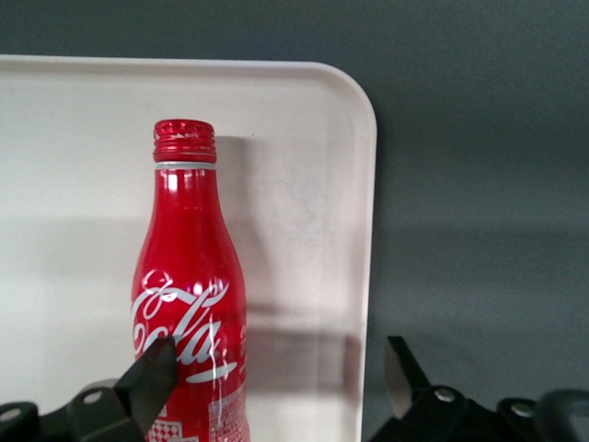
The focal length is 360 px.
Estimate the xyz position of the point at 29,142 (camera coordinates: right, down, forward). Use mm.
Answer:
(-147, -43, 193)

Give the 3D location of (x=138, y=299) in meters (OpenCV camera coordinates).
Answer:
(-0.067, 0.033, 0.149)

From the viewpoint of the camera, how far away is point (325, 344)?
19.6 cm

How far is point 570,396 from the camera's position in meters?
0.189

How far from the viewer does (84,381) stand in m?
0.201

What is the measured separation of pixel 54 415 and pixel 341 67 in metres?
0.186

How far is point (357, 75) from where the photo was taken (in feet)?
0.613

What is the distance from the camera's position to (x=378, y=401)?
199 millimetres

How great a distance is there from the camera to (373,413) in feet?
0.654

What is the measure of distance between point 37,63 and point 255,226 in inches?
5.62

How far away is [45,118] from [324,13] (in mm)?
161

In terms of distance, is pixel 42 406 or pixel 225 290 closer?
pixel 225 290

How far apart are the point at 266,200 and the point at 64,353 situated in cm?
14.5

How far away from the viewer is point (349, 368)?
19.4 centimetres

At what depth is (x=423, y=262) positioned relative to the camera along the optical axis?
19.3 cm

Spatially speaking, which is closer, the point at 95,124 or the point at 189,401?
the point at 189,401

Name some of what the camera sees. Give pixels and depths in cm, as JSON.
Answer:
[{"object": "bottle", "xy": [189, 277], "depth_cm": 14.5}]
